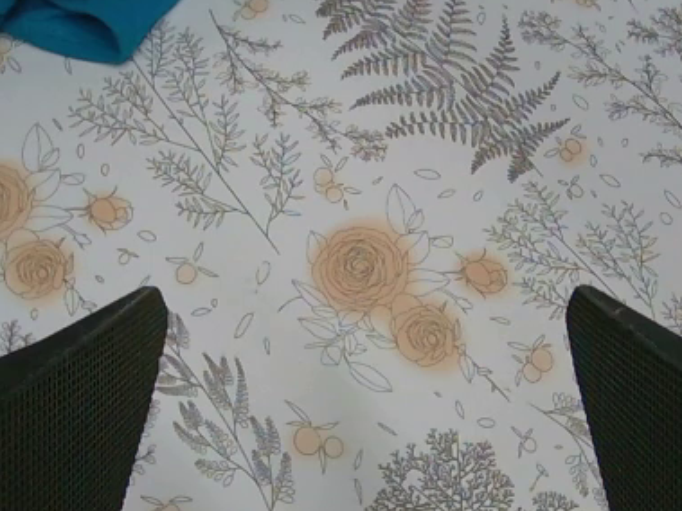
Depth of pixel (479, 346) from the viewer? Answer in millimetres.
310 mm.
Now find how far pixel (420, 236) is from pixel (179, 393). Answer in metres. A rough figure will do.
0.13 m.
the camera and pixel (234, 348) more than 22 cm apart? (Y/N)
Y.
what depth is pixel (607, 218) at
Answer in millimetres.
332 mm.
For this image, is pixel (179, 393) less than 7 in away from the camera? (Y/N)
N.
